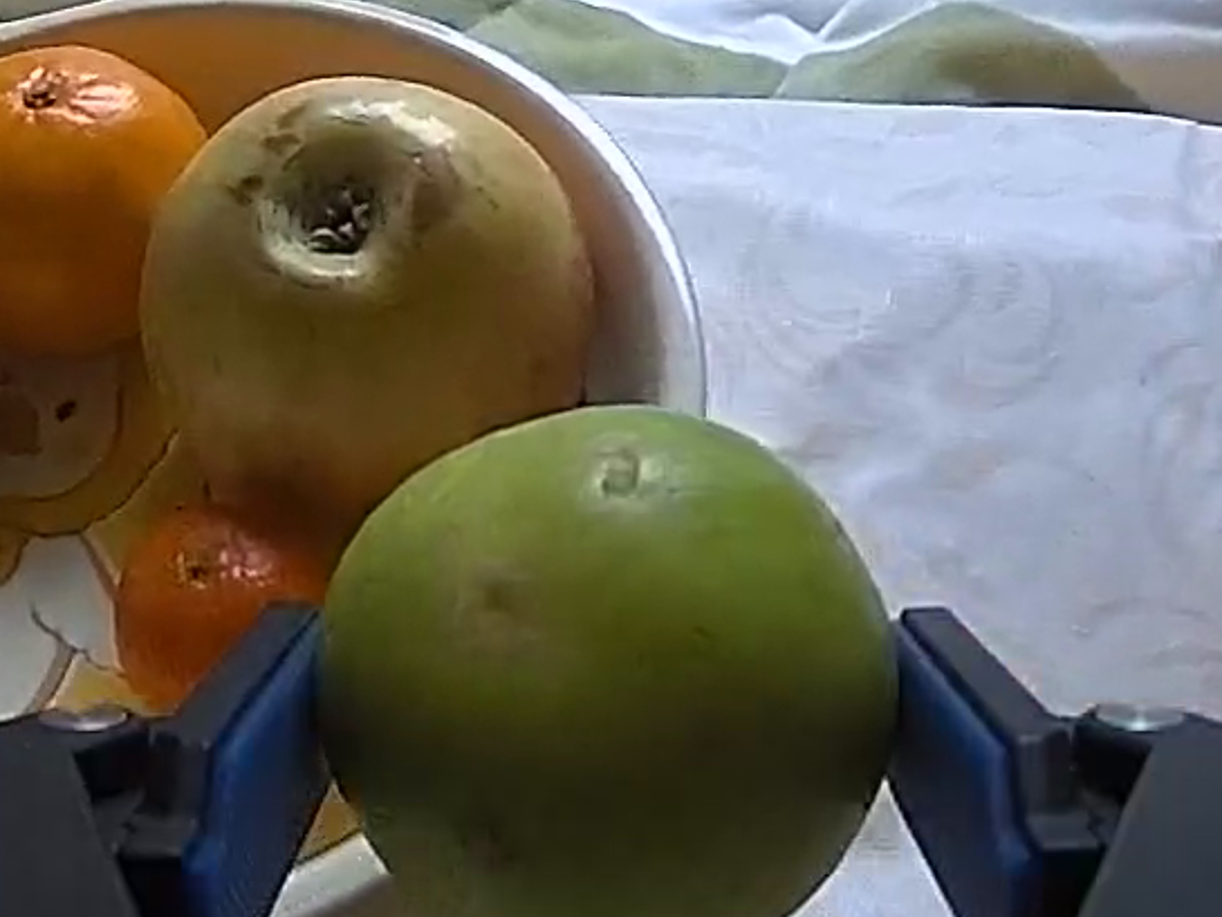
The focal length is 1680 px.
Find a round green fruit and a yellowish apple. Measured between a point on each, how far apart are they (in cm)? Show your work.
Round green fruit: at (613, 684), depth ≈ 11.2 cm
Yellowish apple: at (364, 276), depth ≈ 23.4 cm
Offset across the image ≈ 4.2 cm
Depth offset = 23.4 - 11.2 = 12.2 cm
Straight-line distance = √(offset across the image² + depth offset²) = √(4.2² + 12.2²) = 12.9 cm
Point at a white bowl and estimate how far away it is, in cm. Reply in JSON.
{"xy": [655, 265], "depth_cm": 26.4}
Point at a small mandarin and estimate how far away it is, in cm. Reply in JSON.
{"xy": [205, 581], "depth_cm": 22.7}
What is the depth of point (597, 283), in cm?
26.8
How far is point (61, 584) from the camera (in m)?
0.263
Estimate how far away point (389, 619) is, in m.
0.118
